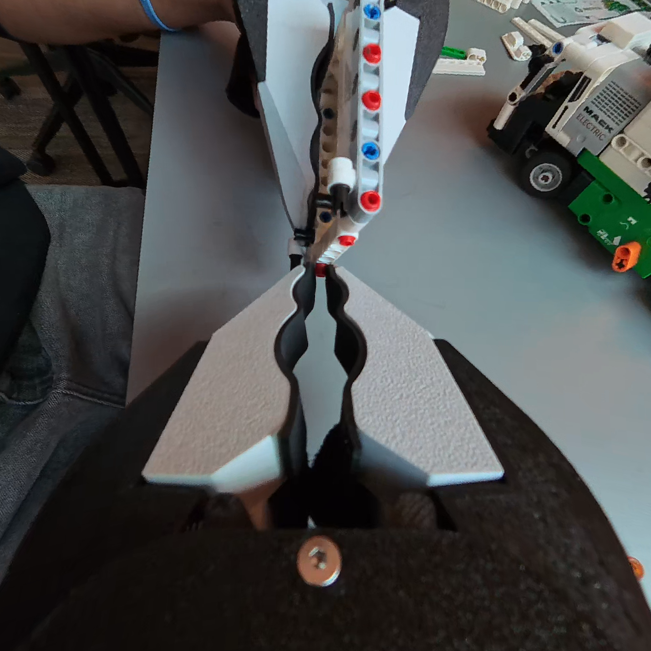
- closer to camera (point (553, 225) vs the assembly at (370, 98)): The assembly at (370, 98).
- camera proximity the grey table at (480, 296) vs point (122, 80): The grey table at (480, 296).
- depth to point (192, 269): 7 in.
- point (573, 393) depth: 7 in.
